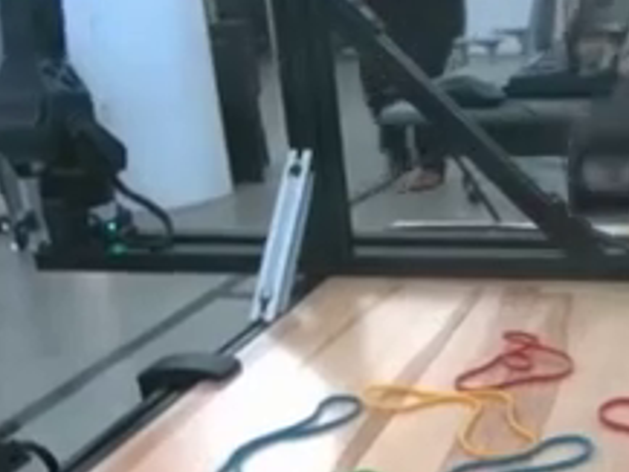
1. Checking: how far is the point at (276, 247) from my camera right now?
The camera is 0.767 m from the point at (276, 247).
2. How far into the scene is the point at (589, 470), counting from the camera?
I'd estimate 0.451 m.
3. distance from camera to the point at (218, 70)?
I'd estimate 4.476 m.
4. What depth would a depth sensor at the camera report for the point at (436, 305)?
The camera is 0.718 m from the point at (436, 305).
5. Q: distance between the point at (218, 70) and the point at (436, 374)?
Close to 3.990 m.
